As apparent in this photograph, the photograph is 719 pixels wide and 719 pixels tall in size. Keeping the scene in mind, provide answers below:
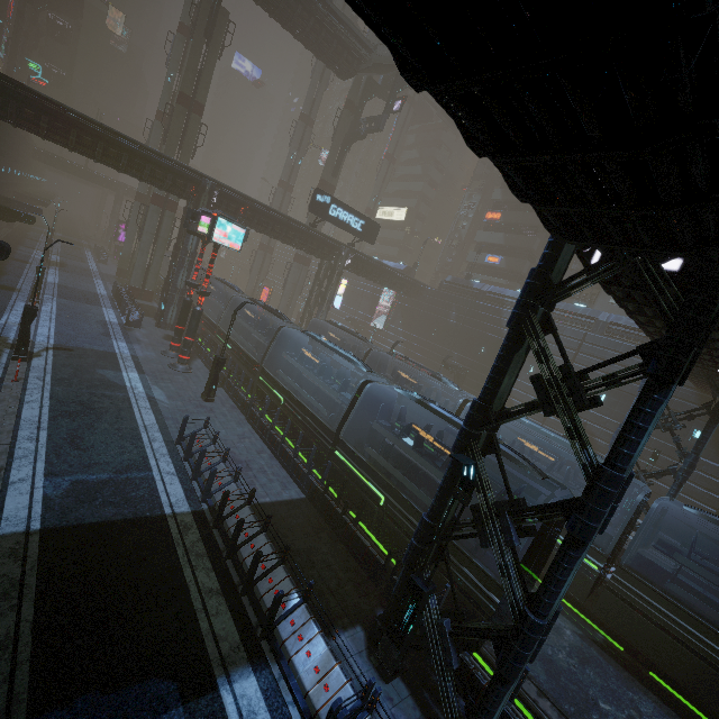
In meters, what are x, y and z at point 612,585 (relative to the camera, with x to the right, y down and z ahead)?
(9.29, 8.30, 13.19)

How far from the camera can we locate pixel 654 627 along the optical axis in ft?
40.1

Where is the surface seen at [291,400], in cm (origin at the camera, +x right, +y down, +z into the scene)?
(-350, 211, 1850)

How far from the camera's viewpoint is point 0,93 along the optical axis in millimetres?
19578

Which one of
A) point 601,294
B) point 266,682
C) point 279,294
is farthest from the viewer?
point 279,294

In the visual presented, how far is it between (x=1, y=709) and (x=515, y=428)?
34983mm

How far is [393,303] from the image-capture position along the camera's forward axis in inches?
1891

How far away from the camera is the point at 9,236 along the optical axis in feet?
140

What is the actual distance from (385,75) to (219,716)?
53.1 m

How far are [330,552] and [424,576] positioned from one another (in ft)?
14.2

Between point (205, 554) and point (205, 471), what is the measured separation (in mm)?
3350

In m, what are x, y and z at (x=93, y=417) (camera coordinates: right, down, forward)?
(-10.29, 2.24, 13.93)

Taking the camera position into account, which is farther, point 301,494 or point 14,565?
point 301,494

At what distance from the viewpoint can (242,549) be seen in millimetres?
9883

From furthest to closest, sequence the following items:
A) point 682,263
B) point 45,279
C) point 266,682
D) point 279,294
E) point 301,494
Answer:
1. point 279,294
2. point 45,279
3. point 301,494
4. point 266,682
5. point 682,263

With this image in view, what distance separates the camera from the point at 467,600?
1026cm

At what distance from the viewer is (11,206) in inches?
1367

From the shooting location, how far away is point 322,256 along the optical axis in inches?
1384

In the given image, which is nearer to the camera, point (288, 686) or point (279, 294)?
point (288, 686)

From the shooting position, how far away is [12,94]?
771 inches

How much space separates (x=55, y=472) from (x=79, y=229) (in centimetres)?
9258

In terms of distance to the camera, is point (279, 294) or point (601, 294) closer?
point (601, 294)

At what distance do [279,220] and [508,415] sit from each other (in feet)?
93.0
